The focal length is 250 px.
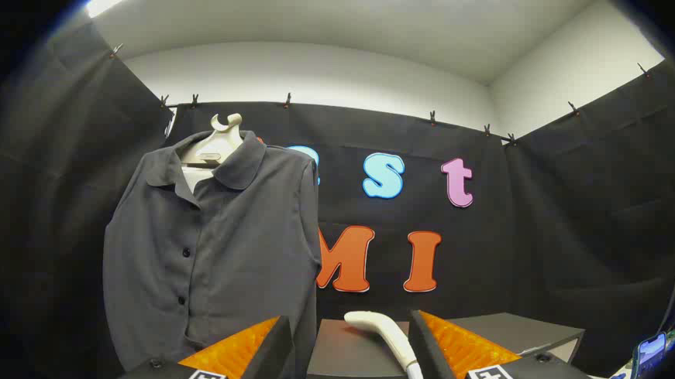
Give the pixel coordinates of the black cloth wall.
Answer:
(586, 220)

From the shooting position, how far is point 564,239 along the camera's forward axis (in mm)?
852

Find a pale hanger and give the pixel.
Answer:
(220, 142)

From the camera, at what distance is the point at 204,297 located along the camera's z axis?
349 mm

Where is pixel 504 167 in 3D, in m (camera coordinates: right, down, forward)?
(1.031, -0.187, 1.337)

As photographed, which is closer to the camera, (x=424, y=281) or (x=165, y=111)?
(x=424, y=281)

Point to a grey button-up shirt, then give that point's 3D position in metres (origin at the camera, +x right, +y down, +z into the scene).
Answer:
(214, 250), at (-0.215, 0.116, 0.390)

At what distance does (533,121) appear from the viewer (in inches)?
67.34

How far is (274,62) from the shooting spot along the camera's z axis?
2290 millimetres

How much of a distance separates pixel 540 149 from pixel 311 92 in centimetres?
190.9

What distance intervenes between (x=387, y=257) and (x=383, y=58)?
2482 millimetres

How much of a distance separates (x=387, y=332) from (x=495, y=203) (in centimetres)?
118.0

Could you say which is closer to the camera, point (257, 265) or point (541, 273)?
point (257, 265)

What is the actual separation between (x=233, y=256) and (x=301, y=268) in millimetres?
119

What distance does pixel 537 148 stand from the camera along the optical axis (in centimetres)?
114.6

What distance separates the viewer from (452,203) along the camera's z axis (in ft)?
3.947

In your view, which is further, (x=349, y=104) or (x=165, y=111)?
(x=349, y=104)

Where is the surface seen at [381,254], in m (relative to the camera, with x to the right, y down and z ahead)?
(0.198, 0.331, 1.091)

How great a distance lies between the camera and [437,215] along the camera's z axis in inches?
46.24

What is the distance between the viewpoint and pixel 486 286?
1.056 m

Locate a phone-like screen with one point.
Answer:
(651, 349)
